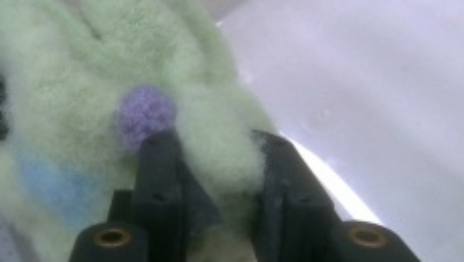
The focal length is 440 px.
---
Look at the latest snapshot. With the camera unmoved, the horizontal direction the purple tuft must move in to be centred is right.
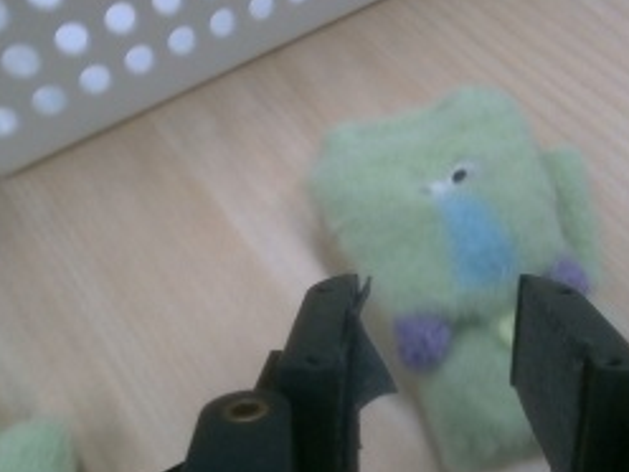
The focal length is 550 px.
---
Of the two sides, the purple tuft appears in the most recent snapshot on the right.
